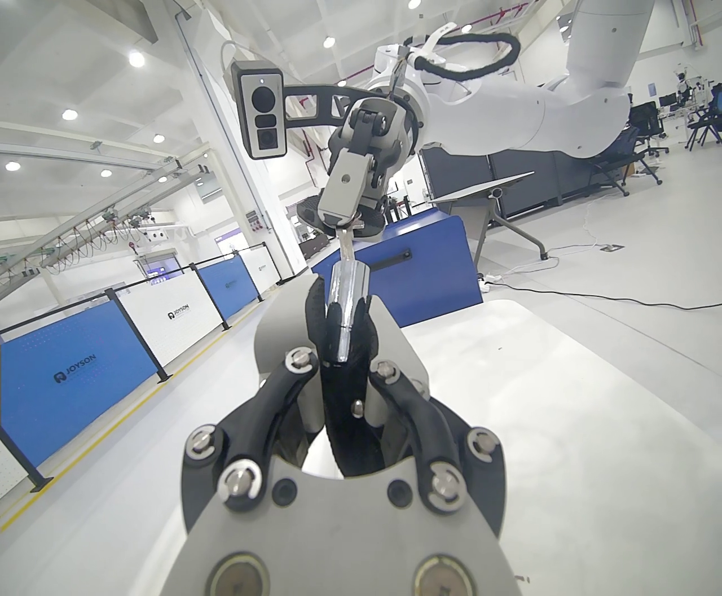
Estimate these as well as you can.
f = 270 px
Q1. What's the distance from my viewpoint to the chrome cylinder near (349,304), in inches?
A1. 4.8 inches

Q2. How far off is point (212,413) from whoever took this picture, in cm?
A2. 191.7 centimeters

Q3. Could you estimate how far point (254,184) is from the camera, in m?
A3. 5.847 meters

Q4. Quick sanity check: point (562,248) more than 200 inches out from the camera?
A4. No

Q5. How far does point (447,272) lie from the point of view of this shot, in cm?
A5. 66.7 centimeters

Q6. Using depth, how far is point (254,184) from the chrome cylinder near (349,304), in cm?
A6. 658.6 centimeters

